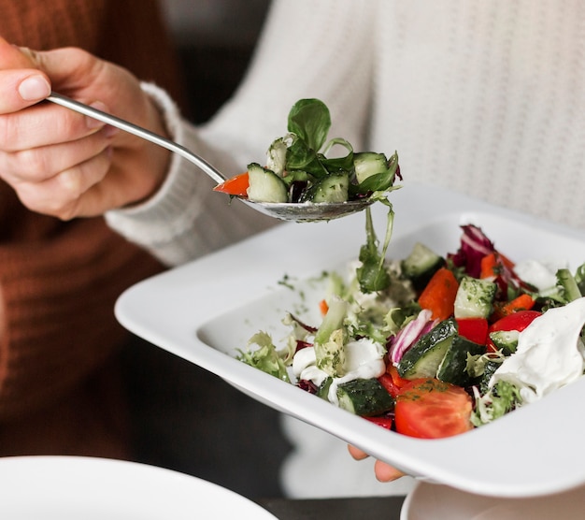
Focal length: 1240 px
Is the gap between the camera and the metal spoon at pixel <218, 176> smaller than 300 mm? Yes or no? no
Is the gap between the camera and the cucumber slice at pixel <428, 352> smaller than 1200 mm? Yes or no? yes
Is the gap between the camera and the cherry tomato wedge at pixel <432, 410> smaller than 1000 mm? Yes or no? yes
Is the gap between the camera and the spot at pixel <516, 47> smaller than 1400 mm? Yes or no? yes
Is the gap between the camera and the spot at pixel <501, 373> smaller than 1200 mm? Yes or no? yes
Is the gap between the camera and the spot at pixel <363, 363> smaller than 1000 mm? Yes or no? yes
